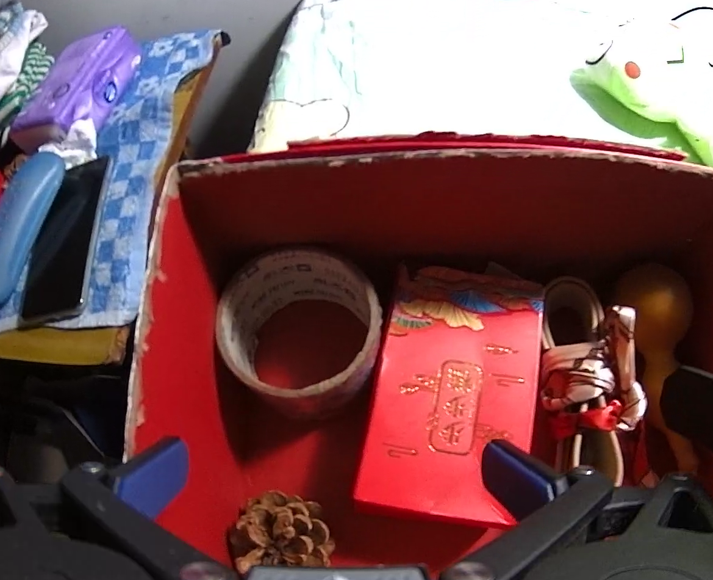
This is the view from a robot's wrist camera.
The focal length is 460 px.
the red box @ <448, 201> z-depth: 8 inches
which nearer point <121, 216> vs point <302, 155>: point <302, 155>
point-to-point distance point <513, 80>–the red box @ <448, 201>: 10 inches
point <216, 500> ↔ point <121, 216> distance: 10 inches
camera depth of point <612, 124>: 14 inches
range point <396, 530> to point <302, 155>: 8 inches
point <396, 530> depth value: 9 inches
depth diff point <513, 80> - point <216, 500>: 7 inches
